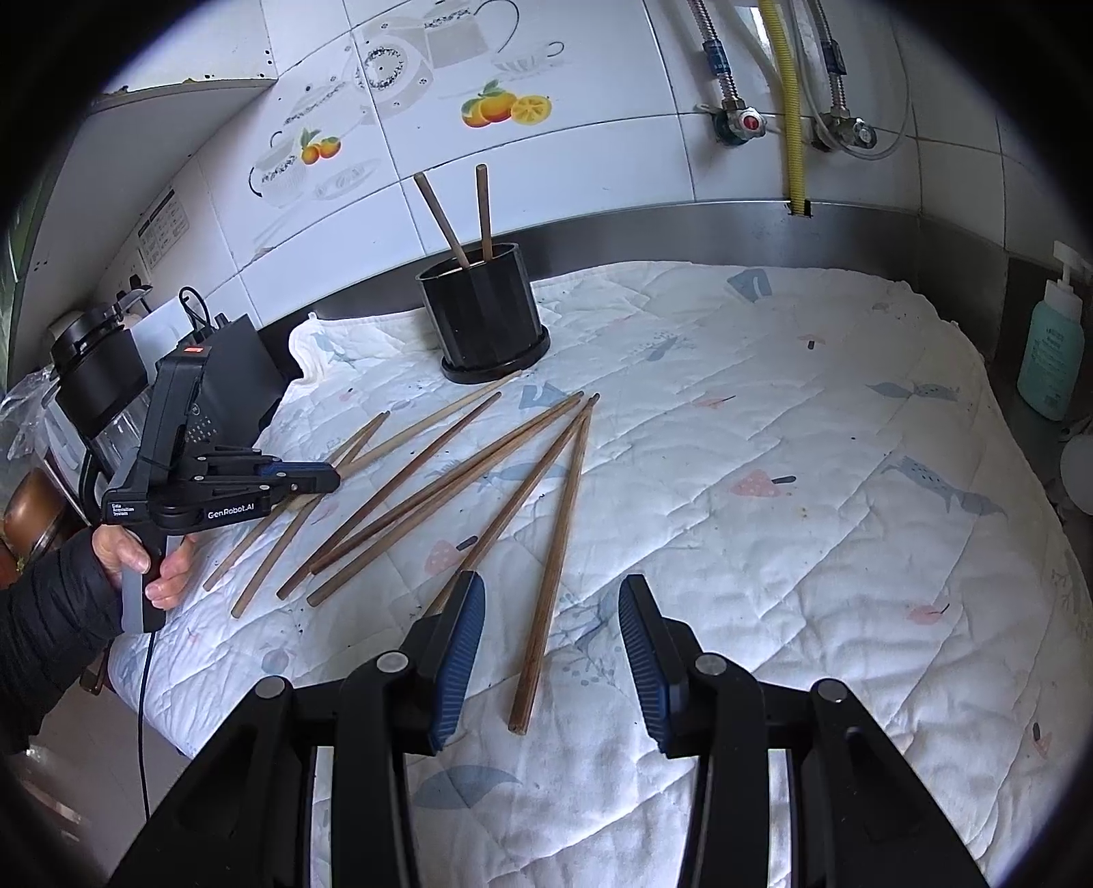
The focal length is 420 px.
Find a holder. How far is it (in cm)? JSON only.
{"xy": [485, 307], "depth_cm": 34.4}
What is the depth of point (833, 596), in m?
0.147
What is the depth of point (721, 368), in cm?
30.7
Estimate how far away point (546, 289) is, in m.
0.444
